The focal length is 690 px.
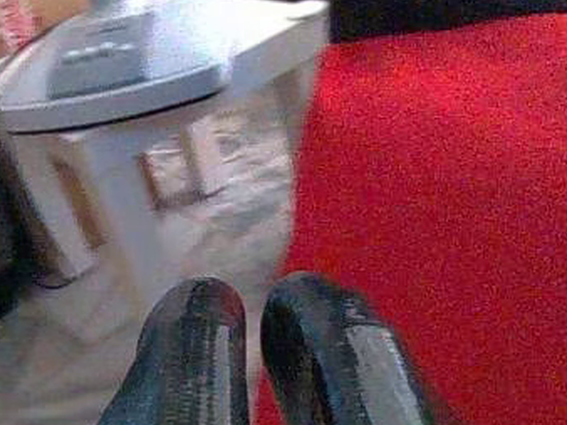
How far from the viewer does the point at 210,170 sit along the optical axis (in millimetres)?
1144

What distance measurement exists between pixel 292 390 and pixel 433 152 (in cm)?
25.8

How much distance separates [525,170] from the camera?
291mm

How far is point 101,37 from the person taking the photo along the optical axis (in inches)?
26.93

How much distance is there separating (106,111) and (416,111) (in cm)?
38.3

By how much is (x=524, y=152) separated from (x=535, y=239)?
3.8 centimetres

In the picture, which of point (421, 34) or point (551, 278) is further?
point (421, 34)

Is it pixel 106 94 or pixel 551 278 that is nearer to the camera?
pixel 551 278

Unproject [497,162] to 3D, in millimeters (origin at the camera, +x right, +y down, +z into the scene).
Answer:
(90, -21, 301)

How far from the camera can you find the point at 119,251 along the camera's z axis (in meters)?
0.743

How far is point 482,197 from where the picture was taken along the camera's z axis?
30.1cm

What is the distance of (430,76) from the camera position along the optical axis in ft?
1.143

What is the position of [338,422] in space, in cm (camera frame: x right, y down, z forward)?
(0.5, 2.0, 6.3)

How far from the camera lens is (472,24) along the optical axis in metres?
0.366

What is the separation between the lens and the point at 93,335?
91.3cm

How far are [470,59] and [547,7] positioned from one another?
4.2 centimetres

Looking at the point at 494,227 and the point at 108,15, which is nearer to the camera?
the point at 494,227

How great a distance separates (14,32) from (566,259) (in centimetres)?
86.6

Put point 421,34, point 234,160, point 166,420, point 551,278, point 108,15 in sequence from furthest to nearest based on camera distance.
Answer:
1. point 234,160
2. point 108,15
3. point 421,34
4. point 551,278
5. point 166,420

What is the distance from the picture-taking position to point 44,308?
97.9 cm

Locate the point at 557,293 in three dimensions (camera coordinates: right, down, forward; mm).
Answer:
(105, 32, 273)

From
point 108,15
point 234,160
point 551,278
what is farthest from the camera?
point 234,160

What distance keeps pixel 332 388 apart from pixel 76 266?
0.992 meters
